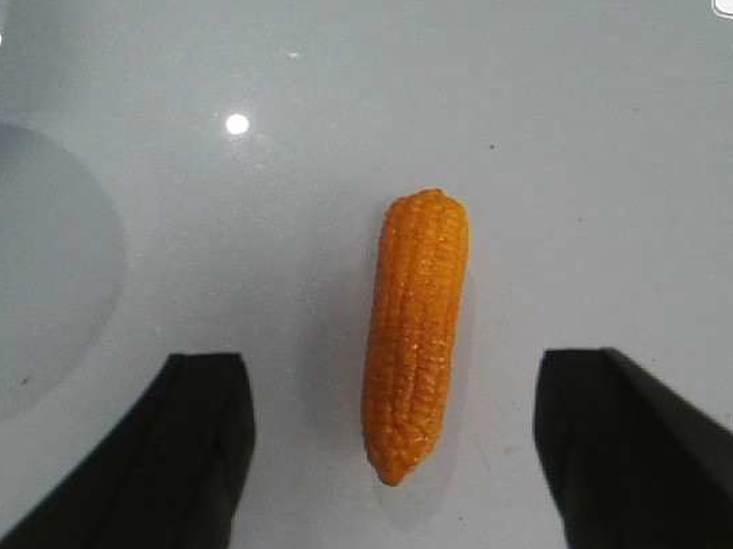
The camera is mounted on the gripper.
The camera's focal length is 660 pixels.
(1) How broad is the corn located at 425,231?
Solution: 3.7 centimeters.
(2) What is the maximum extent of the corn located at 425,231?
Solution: 13.5 centimeters.
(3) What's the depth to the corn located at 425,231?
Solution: 31.2 centimeters.
